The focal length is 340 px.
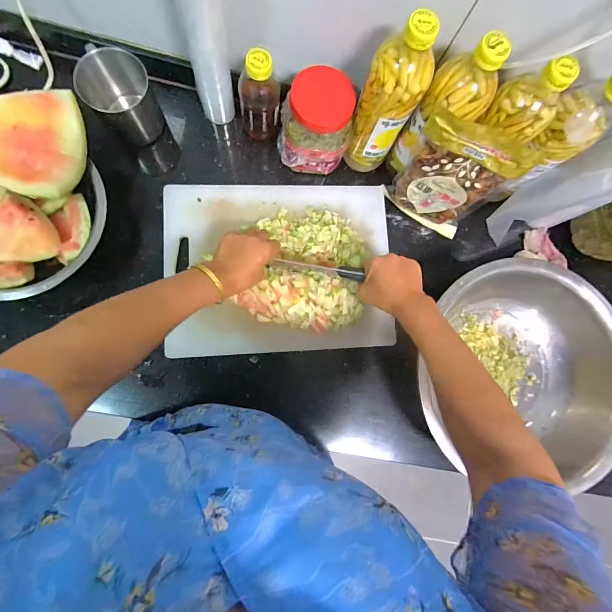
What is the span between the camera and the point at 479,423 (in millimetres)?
330

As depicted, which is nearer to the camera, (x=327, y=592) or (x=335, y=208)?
(x=327, y=592)

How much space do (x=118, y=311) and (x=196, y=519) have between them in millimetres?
213

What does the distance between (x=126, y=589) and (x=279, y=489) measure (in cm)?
7.8

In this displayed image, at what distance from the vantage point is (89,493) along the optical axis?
156mm

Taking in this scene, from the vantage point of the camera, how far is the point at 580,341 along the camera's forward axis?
58.6 cm

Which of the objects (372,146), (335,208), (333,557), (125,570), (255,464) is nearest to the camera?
(125,570)

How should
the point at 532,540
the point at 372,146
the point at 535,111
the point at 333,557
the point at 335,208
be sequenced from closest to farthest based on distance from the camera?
the point at 333,557 → the point at 532,540 → the point at 535,111 → the point at 372,146 → the point at 335,208

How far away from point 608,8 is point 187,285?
0.602 meters

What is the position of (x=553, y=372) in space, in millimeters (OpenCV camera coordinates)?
(460, 123, 624)

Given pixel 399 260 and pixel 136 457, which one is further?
pixel 399 260

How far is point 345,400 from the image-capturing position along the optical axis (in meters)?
0.602

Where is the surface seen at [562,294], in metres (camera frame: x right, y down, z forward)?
(0.452, -0.021, 0.591)

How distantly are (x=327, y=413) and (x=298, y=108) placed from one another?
0.496 metres

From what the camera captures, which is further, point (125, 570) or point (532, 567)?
point (532, 567)

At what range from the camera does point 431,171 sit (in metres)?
0.529

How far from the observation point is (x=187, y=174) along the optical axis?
728 millimetres

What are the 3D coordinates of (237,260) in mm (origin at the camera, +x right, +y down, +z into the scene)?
(-89, -59, 438)

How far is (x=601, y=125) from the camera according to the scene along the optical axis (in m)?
0.456

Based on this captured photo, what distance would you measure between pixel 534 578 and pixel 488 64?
499 millimetres

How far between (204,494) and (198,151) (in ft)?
2.319

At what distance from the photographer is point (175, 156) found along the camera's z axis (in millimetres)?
688

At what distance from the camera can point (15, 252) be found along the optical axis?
1.626 ft
